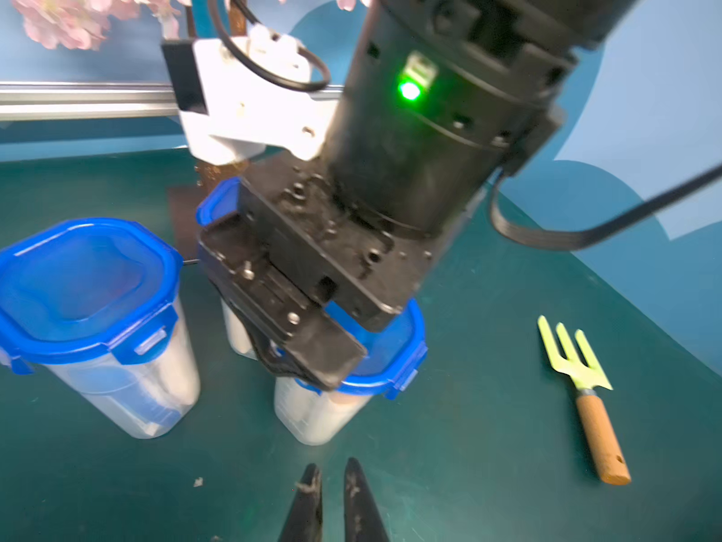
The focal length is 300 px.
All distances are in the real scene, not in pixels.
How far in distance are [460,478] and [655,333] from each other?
401 millimetres

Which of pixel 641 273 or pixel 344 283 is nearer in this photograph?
pixel 344 283

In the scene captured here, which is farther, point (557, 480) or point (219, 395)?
point (557, 480)

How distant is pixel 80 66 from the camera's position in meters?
0.351

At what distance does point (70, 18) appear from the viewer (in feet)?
0.832

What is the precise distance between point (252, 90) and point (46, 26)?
282 millimetres

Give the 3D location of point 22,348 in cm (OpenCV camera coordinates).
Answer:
(-14.3, 3.0, 11.2)

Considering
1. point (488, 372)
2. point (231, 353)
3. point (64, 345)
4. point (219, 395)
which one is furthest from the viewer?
point (488, 372)

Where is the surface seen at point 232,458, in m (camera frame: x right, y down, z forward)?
(-0.104, 0.141, 0.226)

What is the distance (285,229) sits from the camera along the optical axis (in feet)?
0.324

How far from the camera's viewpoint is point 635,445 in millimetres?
343

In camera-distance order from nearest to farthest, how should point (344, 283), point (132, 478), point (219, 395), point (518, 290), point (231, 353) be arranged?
point (344, 283) < point (132, 478) < point (219, 395) < point (231, 353) < point (518, 290)

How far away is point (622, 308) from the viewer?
0.494 meters

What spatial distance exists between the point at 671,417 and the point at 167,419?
54.0 cm

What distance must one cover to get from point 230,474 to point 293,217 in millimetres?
219

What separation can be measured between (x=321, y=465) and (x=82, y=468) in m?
0.179

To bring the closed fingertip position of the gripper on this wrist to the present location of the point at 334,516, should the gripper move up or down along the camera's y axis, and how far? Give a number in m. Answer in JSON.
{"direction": "down", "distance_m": 0.121}

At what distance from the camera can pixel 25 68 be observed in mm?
327

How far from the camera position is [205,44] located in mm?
123

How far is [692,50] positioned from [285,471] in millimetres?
665

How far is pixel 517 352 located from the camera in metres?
0.381

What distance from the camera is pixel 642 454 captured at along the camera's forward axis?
33.9 cm

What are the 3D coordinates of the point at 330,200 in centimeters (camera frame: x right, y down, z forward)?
(-1.1, -2.2, 10.7)

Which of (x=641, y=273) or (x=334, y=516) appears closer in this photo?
(x=334, y=516)

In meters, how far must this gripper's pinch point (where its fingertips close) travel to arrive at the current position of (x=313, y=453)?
0.182

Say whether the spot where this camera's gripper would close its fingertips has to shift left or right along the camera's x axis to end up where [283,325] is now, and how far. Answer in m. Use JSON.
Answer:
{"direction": "left", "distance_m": 0.017}

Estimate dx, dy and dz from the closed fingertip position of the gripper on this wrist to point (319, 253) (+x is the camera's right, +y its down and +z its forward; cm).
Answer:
(-0.4, -6.2, 0.4)
